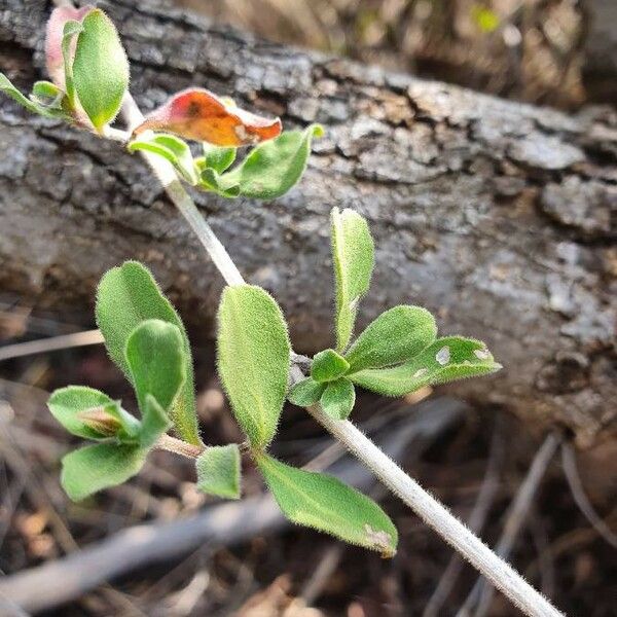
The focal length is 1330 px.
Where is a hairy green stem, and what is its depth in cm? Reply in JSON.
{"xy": [179, 446], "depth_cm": 18.4}
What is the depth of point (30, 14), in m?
0.237
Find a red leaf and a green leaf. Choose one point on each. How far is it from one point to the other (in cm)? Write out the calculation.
Red leaf: pixel (210, 120), depth ≈ 20.3 cm
Green leaf: pixel (126, 315), depth ≈ 19.2 cm
Gap across the image ≈ 3.2 cm
Depth gap = 20.3 - 19.2 = 1.1 cm
Distance = √(gap across the image² + depth gap²) = √(3.2² + 1.1²) = 3.4 cm
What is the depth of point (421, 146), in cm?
25.2
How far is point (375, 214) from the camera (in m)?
0.246
